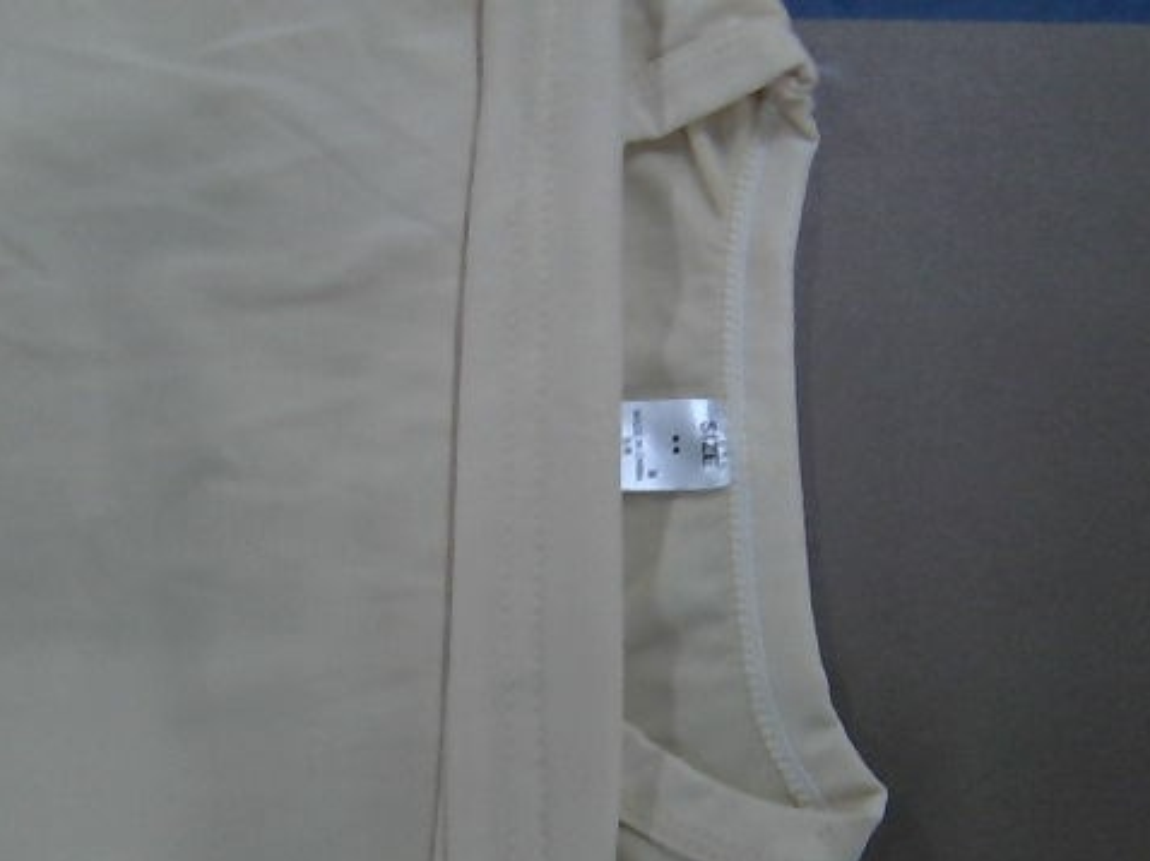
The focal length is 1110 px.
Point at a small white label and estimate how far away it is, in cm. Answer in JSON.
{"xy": [674, 438], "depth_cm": 24.7}
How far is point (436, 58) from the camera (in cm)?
26.0
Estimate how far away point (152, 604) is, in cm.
24.8
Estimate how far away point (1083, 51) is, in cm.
25.8
